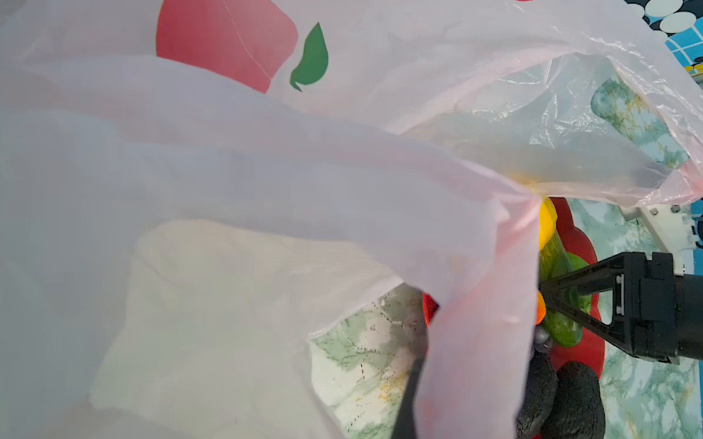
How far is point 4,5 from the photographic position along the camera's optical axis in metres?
0.230

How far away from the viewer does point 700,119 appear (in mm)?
228

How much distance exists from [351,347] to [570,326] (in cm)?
18.4

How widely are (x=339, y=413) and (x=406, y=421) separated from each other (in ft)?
0.906

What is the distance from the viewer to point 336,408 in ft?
1.098

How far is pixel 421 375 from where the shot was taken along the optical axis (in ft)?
0.298

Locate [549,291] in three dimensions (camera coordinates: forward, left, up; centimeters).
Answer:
(33.0, -17.2, -5.8)

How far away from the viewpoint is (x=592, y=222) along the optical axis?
1.671 ft

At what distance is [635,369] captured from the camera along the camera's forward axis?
54.3 centimetres

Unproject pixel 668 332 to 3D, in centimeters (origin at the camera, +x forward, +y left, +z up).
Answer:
(25.1, -21.6, -7.3)

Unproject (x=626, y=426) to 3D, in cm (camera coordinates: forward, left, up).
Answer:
(52.4, -37.3, -26.2)

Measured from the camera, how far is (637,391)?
0.541 meters

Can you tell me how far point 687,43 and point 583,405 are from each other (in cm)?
66.1

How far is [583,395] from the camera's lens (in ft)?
1.192

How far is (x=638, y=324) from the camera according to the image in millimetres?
267
